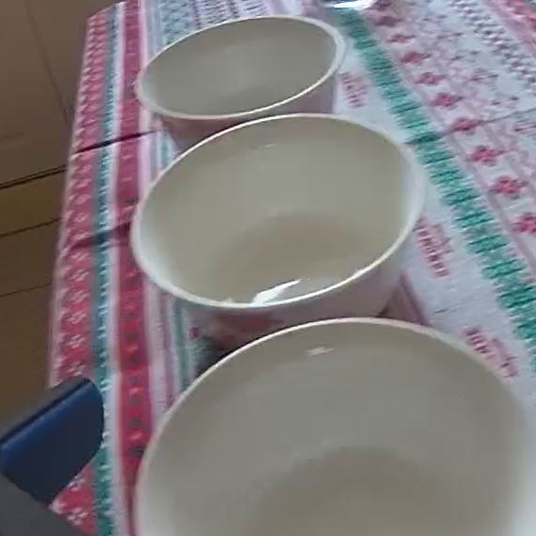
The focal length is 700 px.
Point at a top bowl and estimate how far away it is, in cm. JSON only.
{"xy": [221, 77], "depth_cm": 39.5}
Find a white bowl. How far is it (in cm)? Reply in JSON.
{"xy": [335, 446], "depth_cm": 21.6}
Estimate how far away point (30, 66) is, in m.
1.065
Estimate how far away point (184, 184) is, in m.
0.292
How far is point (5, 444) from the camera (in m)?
0.101
